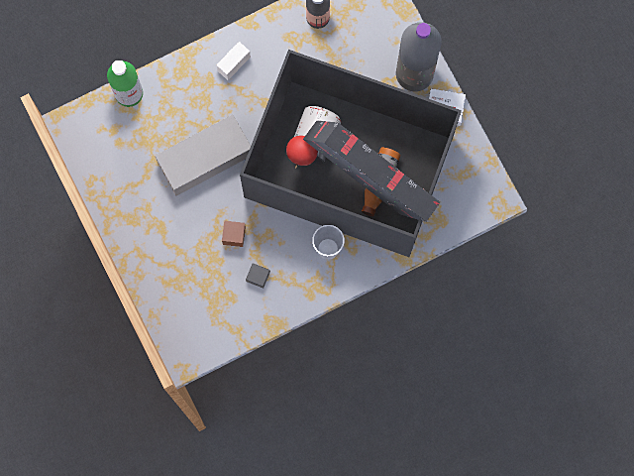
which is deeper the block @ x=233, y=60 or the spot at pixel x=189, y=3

The spot at pixel x=189, y=3

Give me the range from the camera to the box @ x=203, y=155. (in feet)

12.0 feet

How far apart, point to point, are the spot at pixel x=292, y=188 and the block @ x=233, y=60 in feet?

1.1 feet

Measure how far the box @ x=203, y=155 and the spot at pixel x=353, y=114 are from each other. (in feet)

1.2 feet

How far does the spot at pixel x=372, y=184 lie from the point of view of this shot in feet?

11.4 feet

